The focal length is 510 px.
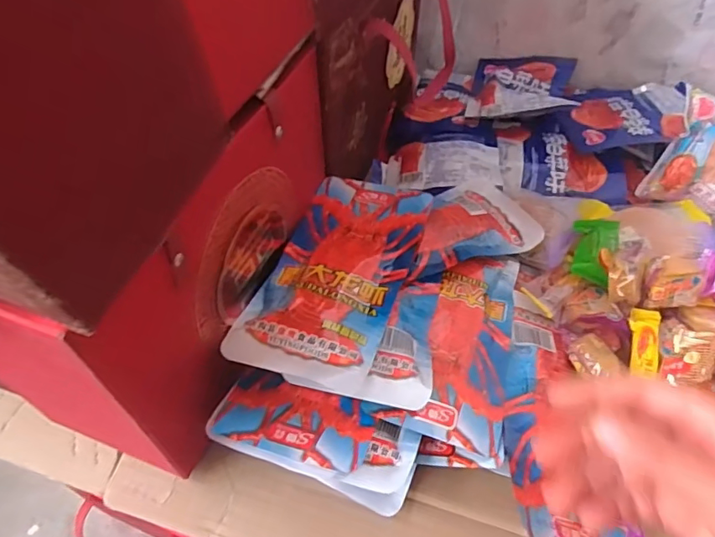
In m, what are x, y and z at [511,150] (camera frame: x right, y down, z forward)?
(0.165, -0.125, 0.551)

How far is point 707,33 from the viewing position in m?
0.572

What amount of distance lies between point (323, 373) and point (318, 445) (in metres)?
0.045

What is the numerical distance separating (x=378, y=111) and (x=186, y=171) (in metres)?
0.327

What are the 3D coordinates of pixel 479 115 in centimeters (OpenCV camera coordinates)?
(13.3, -16.7, 56.5)

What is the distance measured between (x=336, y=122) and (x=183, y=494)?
12.31 inches

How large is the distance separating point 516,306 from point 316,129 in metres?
0.216

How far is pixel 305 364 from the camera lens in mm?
327

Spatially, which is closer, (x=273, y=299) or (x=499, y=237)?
(x=273, y=299)

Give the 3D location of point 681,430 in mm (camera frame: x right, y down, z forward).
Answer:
(151, 75, 234)

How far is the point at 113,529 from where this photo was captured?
72.4cm

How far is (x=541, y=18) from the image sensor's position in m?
0.624

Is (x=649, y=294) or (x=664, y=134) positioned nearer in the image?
(x=649, y=294)

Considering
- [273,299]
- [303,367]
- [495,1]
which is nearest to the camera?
[303,367]

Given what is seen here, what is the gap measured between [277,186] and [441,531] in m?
0.267

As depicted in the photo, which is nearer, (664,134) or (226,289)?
(226,289)

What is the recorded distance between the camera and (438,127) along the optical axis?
580 millimetres

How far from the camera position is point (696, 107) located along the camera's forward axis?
50.5 cm

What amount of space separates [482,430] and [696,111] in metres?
0.395

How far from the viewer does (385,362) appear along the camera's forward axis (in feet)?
1.126

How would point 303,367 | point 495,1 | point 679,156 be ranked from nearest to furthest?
1. point 303,367
2. point 679,156
3. point 495,1

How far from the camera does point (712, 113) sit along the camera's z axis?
1.621ft

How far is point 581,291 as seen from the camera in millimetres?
437
